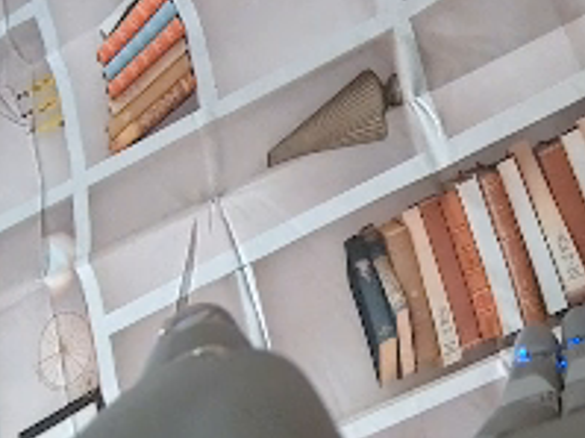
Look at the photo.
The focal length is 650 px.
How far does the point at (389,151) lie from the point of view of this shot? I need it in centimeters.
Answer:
I'd estimate 55 centimeters.
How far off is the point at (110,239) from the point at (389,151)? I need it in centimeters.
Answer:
About 29 centimeters, straight-line.
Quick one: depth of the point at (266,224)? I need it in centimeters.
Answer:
Around 60 centimeters.
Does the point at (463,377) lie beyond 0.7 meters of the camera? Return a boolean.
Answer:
false
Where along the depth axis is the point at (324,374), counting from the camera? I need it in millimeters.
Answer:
The depth is 536 millimeters.
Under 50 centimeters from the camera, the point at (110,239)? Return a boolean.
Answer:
false
